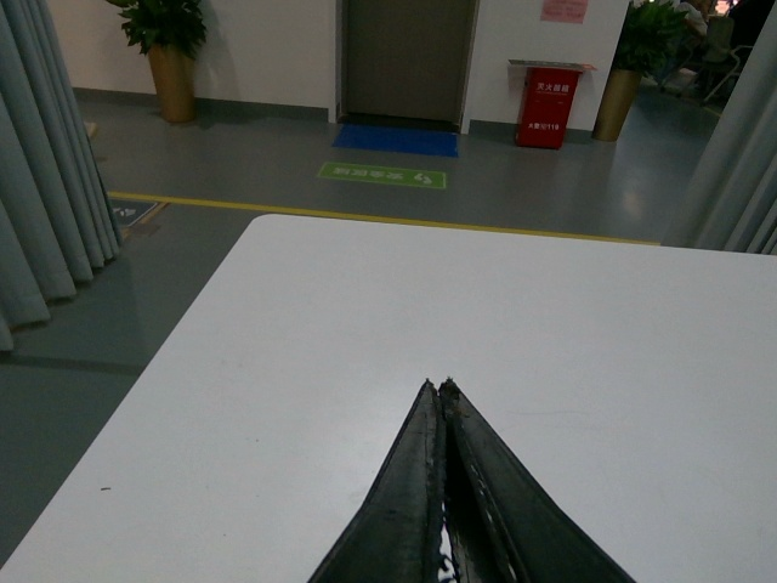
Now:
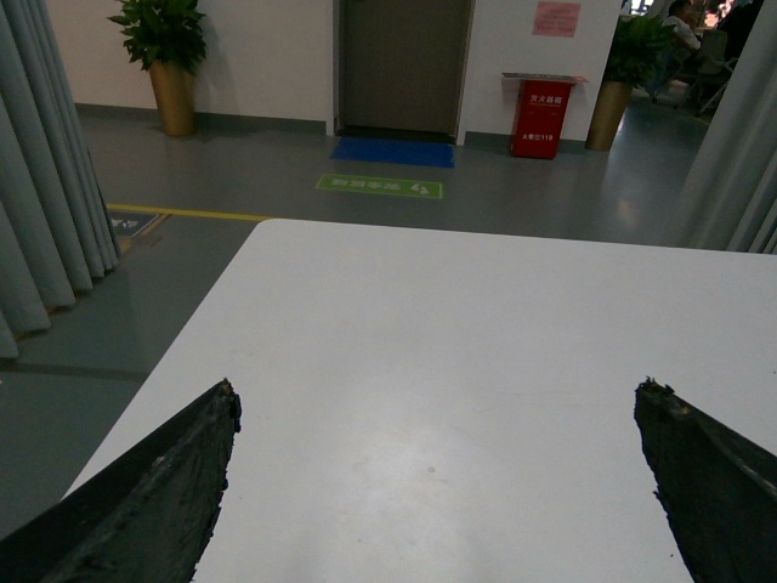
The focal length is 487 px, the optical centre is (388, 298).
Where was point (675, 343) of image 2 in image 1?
[694, 355]
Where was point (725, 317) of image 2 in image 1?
[746, 326]
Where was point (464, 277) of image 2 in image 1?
[470, 280]
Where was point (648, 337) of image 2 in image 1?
[666, 348]
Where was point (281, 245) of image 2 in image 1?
[277, 244]
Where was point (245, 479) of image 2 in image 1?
[231, 512]
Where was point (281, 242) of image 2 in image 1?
[277, 240]
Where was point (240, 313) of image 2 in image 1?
[232, 319]
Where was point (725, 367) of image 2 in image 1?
[749, 383]
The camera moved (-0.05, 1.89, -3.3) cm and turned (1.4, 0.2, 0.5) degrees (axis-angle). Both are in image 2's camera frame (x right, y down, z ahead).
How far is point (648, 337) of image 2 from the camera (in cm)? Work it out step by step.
In image 1: (666, 348)
Lens distortion: small
Corrected for the turn = (666, 348) rotated by (-1.4, -0.2, -0.5) degrees = (665, 358)
Shift in y = 358 - 337 = 21 px
Pixels from centre = 358 - 298 = 60 px
Depth = (focal length · move down - pixels from centre · move ahead) / shift = (487 · 1.89 - 60 · (-3.3)) / 21 = (920.43 - (-198)) / 21 = 1118.43 / 21 = 53.3 cm
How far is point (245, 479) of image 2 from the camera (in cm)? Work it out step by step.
In image 1: (231, 512)
Lens distortion: small
Corrected for the turn = (231, 512) rotated by (-1.4, -0.2, -0.5) degrees = (229, 528)
Shift in y = 528 - 479 = 49 px
Pixels from centre = 528 - 298 = 230 px
Depth = (focal length · move down - pixels from centre · move ahead) / shift = (487 · 1.89 - 230 · (-3.3)) / 49 = (920.43 - (-759)) / 49 = 1679.43 / 49 = 34.3 cm
